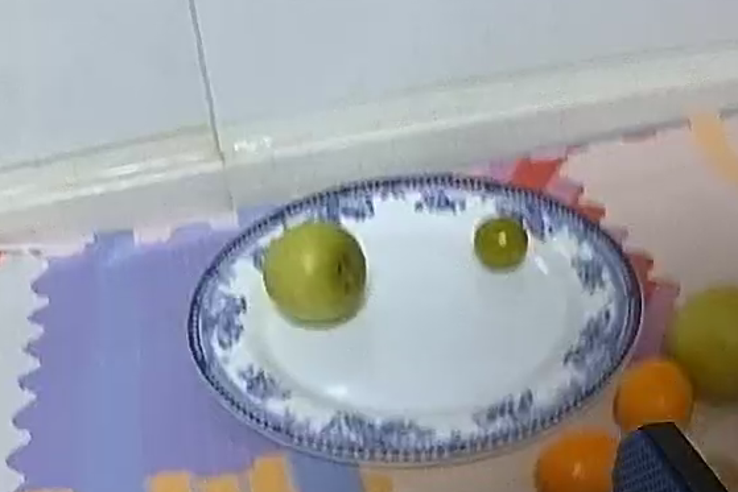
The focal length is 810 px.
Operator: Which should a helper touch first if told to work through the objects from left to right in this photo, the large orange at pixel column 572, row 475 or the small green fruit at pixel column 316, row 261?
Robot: The small green fruit
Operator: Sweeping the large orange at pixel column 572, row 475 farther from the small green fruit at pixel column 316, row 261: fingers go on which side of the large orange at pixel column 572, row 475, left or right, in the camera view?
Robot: Left
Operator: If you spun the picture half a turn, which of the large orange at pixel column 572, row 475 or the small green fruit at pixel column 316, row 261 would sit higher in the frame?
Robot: The large orange
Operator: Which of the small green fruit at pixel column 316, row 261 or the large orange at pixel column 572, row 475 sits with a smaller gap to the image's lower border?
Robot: The large orange
